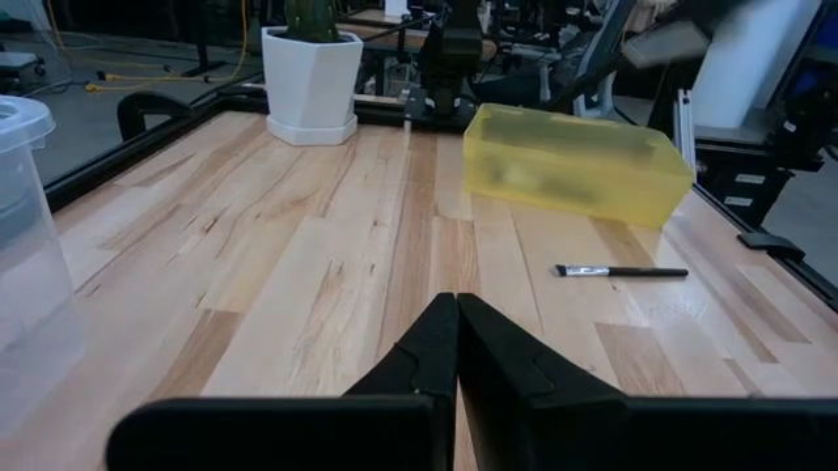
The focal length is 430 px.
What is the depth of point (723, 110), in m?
3.46
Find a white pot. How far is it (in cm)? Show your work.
Position in the image: (309, 69)
Edges: (312, 43), (312, 144)
Size in the image = 144 - 43 = 101 px
True size ≈ 13.3 cm
Distance from the camera = focal length · true size / size in the image = 430 · 13.3 / 101 = 56.6 cm
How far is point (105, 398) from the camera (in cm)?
24.2
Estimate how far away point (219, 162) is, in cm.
52.8
